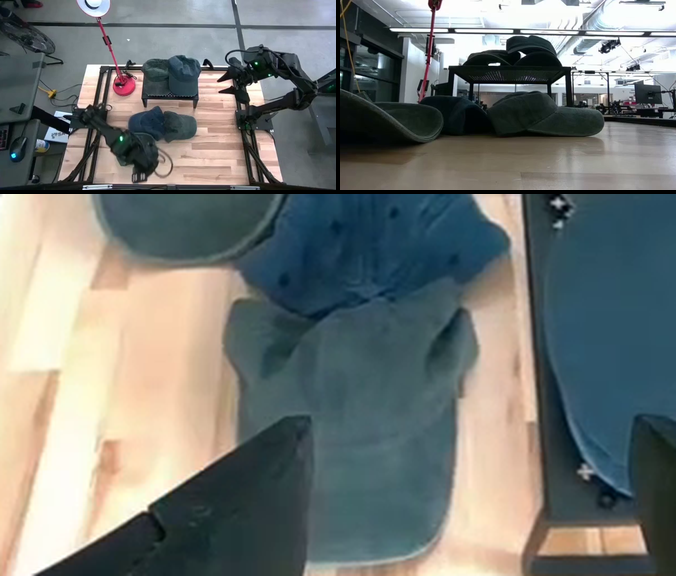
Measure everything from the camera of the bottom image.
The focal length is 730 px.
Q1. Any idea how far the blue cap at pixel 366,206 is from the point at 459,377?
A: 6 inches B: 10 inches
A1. A

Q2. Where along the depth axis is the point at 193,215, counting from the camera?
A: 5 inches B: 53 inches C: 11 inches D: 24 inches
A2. D

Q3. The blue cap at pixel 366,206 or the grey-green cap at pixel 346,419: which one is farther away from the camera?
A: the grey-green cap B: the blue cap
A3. B

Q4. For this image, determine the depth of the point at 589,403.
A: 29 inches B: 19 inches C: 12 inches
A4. C

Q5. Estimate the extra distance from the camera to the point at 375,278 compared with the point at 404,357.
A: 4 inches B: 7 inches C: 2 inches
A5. A

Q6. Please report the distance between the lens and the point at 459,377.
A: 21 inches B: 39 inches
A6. A

